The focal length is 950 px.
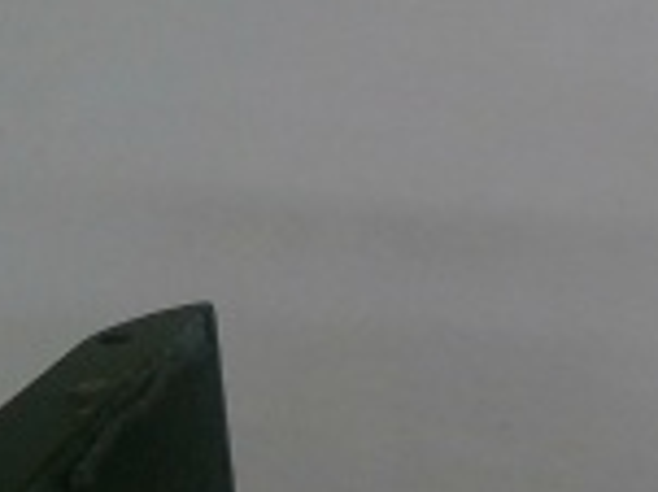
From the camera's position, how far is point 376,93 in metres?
0.197

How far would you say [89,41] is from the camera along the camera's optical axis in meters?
0.204

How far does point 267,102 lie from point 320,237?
0.035 meters

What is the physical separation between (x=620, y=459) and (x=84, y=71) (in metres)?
0.126

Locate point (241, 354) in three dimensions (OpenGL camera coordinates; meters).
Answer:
(-0.013, -0.018, -0.160)

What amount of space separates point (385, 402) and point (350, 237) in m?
0.035

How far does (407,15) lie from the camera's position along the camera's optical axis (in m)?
0.212

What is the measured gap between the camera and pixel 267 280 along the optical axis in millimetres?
169

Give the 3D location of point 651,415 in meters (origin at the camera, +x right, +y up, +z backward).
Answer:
(0.054, -0.028, -0.151)

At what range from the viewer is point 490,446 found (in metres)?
0.148

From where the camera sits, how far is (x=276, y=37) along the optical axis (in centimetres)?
20.6

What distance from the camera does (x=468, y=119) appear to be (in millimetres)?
193

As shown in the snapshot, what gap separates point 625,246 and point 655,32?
6.3cm

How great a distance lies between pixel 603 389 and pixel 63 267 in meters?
0.093

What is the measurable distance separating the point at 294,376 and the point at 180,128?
0.192 ft

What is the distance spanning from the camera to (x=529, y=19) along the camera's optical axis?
0.211 m

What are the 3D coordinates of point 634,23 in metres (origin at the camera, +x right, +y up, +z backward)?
(0.069, 0.051, -0.212)

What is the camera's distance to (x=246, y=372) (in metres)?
0.158
